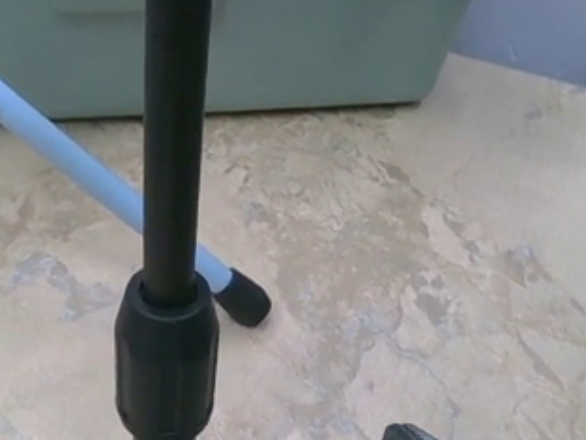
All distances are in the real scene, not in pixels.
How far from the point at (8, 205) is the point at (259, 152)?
153 millimetres

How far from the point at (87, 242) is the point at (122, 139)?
98 millimetres

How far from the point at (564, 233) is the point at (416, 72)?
140 millimetres

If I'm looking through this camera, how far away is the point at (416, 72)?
534 millimetres

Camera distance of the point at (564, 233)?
471 millimetres

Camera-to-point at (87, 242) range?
413 millimetres

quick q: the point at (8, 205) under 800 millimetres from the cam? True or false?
True

